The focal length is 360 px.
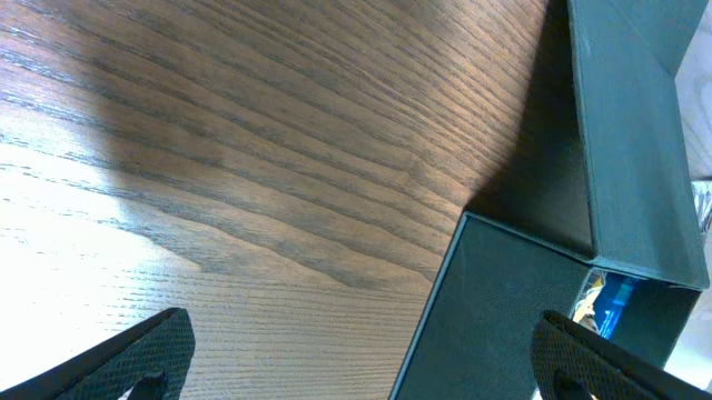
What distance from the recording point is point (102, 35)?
11.9cm

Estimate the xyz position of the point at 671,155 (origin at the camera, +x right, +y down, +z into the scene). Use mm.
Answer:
(232, -35, 270)

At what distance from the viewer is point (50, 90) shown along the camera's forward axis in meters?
0.12

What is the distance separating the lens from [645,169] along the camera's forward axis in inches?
8.92

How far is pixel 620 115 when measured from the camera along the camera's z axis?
0.704 ft

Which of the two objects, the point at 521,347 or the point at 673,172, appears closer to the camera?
the point at 521,347

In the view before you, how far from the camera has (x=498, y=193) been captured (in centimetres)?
24.7

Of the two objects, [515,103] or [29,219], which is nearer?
[29,219]

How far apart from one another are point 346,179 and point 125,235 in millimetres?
97

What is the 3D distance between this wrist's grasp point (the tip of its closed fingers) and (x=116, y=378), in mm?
54

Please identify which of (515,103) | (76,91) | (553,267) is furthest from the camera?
(515,103)

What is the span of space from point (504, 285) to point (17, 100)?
220mm

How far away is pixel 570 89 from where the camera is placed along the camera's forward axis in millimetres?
254

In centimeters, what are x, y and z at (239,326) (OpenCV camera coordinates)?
(-6.0, 6.1, 17.6)

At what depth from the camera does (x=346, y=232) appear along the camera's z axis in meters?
0.19

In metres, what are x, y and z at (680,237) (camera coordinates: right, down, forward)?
(0.218, 0.024, 0.246)

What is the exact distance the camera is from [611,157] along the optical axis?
0.630ft

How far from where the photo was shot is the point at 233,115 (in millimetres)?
146

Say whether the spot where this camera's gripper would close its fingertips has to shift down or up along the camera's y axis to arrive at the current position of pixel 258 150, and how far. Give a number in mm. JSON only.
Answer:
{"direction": "up", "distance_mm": 56}

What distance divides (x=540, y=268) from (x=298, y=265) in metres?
0.12

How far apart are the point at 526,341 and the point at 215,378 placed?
158 millimetres

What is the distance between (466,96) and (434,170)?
0.151ft

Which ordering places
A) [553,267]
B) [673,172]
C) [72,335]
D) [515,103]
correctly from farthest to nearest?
[673,172]
[515,103]
[553,267]
[72,335]

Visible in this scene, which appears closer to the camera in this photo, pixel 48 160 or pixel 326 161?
pixel 48 160

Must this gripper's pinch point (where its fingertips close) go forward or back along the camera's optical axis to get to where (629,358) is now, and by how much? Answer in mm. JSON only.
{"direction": "back", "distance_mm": 27}

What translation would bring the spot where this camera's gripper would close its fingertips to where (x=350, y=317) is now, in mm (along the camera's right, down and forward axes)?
(-6, 34, 116)

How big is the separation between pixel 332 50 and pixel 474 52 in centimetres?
8.7
